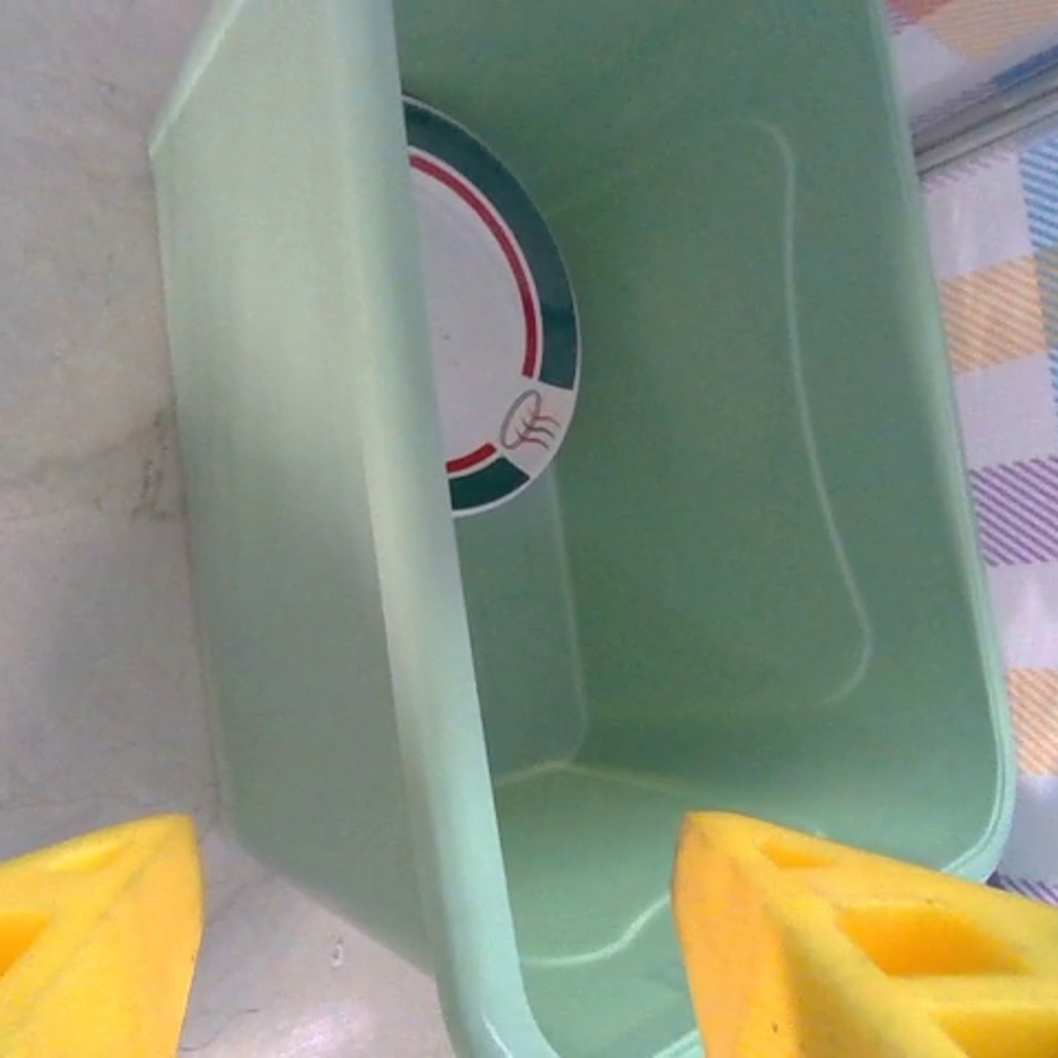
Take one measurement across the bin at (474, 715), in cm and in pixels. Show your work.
Real span ≈ 28.6 cm
Edges: (194, 554), (962, 475)
Apparent span = √((962 − 194)² + (554 − 475)²) = 772 px
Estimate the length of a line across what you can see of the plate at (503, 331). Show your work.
Real span ≈ 15.7 cm
Edges: (482, 144), (522, 488)
Apparent span = √((522 − 482)² + (488 − 144)²) = 346 px
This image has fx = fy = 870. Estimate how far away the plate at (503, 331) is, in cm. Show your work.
Depth = focal length × real span ÷ apparent span = 870 × 15.7 ÷ 346 = 39.5 cm
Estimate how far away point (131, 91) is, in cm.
34.9
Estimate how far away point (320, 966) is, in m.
0.348
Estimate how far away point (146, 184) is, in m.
0.348
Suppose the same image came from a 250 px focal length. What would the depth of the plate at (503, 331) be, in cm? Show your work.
Depth = focal length × real span ÷ apparent span = 250 × 15.7 ÷ 346 = 11.3 cm
